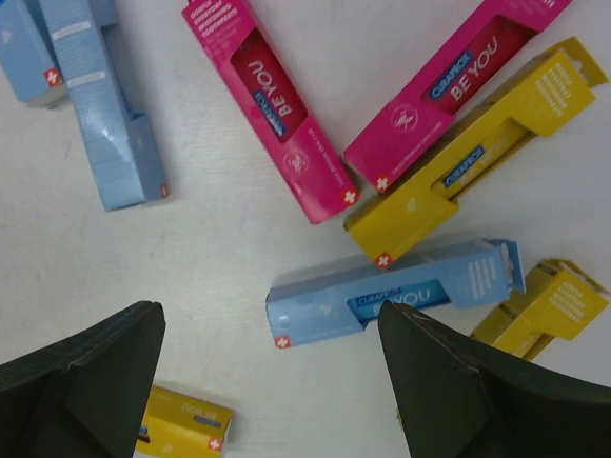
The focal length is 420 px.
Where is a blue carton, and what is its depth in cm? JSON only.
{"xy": [469, 274], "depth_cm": 26.5}
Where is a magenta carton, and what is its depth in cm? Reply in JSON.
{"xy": [497, 31], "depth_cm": 23.9}
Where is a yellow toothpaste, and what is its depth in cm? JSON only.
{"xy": [549, 92], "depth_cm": 23.8}
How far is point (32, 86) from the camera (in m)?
0.27
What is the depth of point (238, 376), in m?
0.34
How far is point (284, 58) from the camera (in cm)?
28.3
